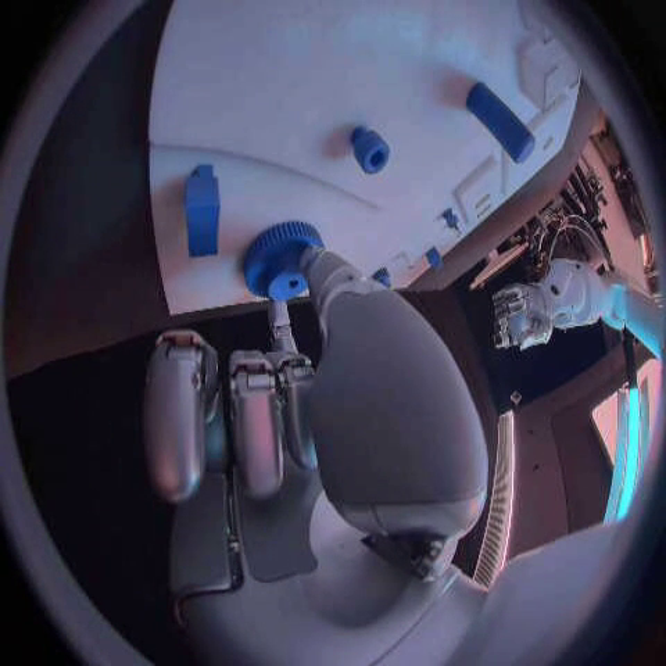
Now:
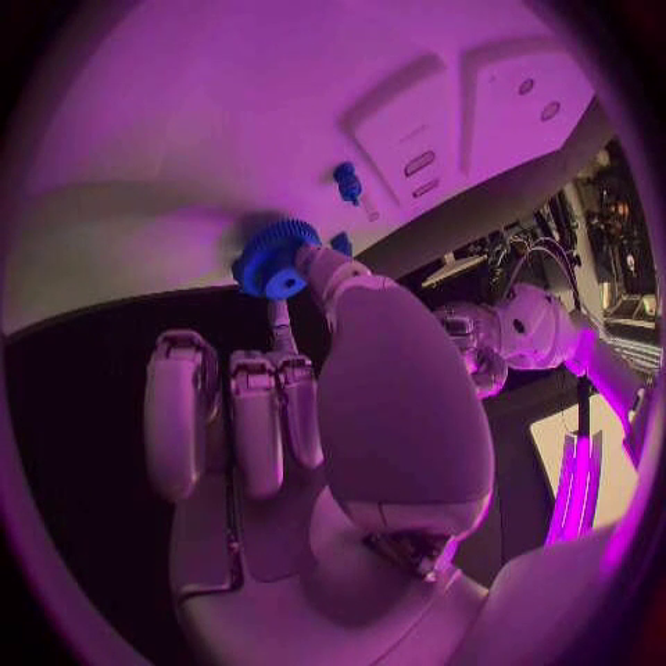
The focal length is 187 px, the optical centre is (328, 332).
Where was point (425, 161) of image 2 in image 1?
[485, 199]
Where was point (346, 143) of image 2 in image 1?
[452, 200]
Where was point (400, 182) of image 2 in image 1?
[472, 212]
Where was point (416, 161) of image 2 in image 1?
[481, 201]
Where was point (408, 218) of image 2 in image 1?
[470, 230]
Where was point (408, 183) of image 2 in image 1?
[476, 212]
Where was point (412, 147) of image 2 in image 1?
[480, 195]
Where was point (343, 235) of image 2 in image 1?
[435, 249]
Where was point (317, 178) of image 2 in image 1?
[436, 218]
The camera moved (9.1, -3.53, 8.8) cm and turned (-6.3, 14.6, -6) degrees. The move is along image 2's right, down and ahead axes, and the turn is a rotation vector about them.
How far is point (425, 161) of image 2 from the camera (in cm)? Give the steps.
Match in image 1: (485, 199)
Lens distortion: too large to triangulate
Depth ≈ 9.7 cm
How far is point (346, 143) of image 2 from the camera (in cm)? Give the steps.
Match in image 1: (452, 200)
Lens distortion: too large to triangulate
Depth ≈ 8.0 cm
